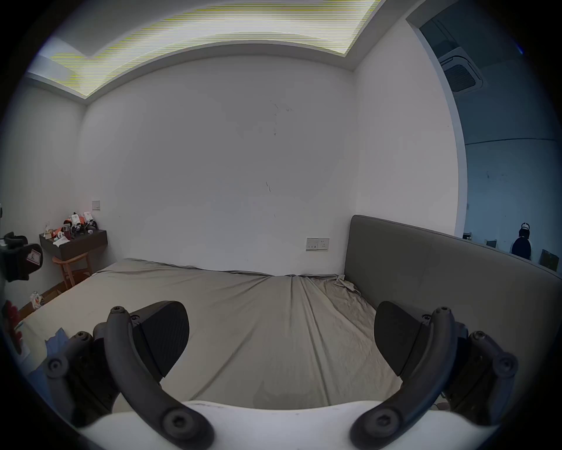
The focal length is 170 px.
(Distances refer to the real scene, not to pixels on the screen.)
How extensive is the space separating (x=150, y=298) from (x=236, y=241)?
696 mm

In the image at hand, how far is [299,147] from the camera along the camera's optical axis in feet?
3.614

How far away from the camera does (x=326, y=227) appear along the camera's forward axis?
1219mm

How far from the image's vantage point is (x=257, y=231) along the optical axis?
117.9 centimetres

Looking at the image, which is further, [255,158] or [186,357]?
[255,158]

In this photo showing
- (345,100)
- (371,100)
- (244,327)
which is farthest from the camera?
(345,100)

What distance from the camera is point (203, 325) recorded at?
24.31 inches

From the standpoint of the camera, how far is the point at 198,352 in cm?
45.6

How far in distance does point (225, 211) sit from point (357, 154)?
1.089 m

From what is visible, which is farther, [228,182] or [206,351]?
[228,182]

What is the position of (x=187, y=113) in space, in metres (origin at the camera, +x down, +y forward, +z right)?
(-0.869, 0.967, -0.722)

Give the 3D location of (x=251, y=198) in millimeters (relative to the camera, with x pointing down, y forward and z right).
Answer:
(-185, 1135, -205)

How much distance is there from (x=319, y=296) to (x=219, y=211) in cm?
87.7

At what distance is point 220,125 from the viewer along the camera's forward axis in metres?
1.019

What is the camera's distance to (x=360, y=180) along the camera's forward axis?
1160mm

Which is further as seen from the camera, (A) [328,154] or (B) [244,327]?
(A) [328,154]

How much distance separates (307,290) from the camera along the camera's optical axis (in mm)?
1028

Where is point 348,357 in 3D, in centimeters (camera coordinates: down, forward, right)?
(51.3, 48.1, 26.5)

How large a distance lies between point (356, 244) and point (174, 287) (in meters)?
1.245

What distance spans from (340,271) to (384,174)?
2.704 feet

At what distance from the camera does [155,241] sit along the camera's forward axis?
1.113 meters

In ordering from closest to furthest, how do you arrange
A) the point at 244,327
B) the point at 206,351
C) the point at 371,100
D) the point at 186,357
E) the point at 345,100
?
1. the point at 186,357
2. the point at 206,351
3. the point at 244,327
4. the point at 371,100
5. the point at 345,100

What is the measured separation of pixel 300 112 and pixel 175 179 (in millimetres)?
1055
